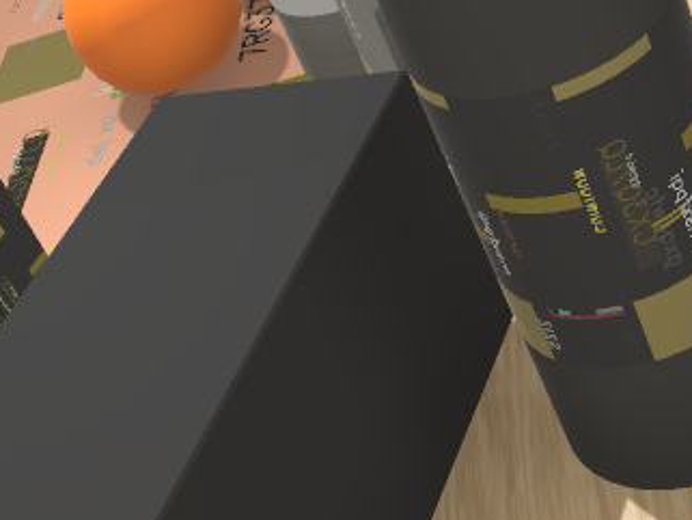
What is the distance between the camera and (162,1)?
60.1 cm

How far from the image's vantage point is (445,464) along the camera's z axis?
1.400 feet

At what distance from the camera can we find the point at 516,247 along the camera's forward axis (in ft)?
1.195

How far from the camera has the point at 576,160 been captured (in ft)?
1.121

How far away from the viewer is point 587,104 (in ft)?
1.097

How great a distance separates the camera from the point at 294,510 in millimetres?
366

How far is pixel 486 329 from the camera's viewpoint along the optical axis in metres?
0.451

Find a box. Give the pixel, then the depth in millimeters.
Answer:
(201, 419), 343 millimeters

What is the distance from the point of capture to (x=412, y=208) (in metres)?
0.418
